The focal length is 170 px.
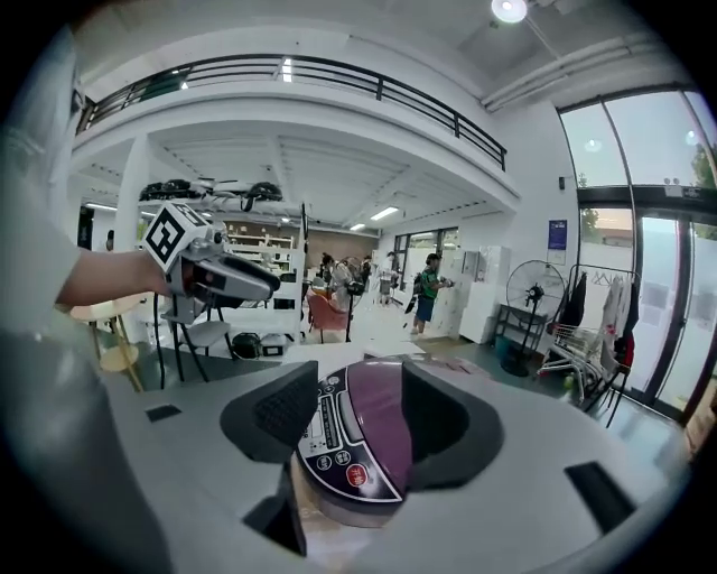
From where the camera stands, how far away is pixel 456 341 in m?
2.76

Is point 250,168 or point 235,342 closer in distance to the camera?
point 235,342

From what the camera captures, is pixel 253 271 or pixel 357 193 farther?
pixel 357 193

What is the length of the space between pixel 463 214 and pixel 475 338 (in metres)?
2.66

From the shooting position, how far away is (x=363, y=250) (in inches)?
211.24

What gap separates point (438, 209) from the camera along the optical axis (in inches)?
148.62

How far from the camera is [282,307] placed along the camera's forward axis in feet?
7.49

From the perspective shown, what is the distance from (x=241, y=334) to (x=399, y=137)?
2.84 metres

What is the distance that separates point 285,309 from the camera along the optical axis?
2159 millimetres

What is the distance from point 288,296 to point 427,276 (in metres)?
2.43

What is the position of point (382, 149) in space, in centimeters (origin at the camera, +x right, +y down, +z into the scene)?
(25.1, -144.6, 156.9)

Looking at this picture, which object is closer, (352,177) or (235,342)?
(235,342)

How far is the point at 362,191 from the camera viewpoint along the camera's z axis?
3.37 m

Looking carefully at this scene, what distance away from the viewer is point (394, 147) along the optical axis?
149.1 centimetres

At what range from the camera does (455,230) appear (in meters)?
3.82

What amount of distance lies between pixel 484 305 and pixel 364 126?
9.893 feet

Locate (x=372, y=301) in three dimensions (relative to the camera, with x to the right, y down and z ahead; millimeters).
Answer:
(387, 564, 5021)
